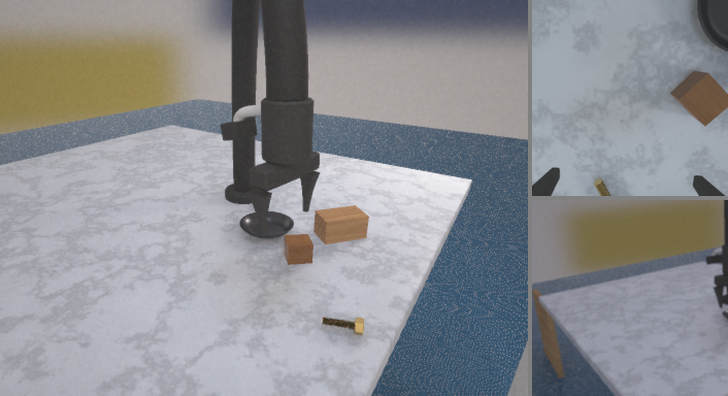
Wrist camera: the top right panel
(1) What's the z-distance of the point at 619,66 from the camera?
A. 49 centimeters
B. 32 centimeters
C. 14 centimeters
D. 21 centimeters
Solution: D. 21 centimeters
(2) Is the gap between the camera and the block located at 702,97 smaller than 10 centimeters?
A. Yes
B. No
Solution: B. No
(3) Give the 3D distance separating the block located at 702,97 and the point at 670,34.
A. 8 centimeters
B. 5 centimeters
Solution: A. 8 centimeters
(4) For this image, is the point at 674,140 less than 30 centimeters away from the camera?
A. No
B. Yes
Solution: B. Yes
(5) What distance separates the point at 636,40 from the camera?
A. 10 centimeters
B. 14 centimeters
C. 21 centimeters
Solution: C. 21 centimeters
